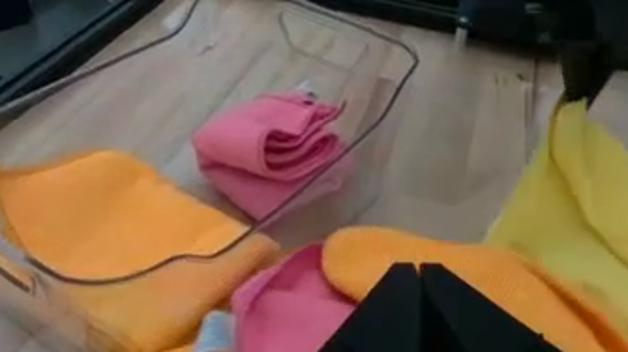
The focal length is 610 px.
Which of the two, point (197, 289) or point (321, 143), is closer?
point (197, 289)

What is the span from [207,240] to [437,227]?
0.506 ft

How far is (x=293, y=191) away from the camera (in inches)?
15.87

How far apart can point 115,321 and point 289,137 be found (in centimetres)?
15.6

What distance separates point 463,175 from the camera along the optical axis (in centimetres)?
44.9

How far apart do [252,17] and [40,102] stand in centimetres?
22.5

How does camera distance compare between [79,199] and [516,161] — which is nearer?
[79,199]

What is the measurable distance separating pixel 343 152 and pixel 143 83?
0.619 ft

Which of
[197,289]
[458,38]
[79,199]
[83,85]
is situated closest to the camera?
[197,289]

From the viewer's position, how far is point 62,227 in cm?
35.0

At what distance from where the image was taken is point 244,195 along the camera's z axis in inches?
15.89

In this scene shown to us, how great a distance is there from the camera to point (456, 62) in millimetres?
580

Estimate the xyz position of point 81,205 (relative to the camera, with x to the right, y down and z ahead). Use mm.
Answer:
(-132, 17, 362)

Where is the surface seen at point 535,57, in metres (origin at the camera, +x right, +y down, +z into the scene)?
(0.225, -0.121, 0.600)

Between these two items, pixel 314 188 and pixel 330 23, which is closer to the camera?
pixel 314 188

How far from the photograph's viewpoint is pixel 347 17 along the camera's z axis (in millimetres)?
639

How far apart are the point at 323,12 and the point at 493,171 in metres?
0.285

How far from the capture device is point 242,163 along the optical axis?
0.394m

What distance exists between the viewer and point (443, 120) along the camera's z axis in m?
0.504

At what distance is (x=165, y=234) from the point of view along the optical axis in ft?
1.138

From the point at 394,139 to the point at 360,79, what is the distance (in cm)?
9.3

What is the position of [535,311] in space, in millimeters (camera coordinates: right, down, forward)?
(115, 71, 304)

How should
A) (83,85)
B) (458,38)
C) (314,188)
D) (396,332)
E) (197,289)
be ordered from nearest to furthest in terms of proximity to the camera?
(396,332), (197,289), (314,188), (83,85), (458,38)
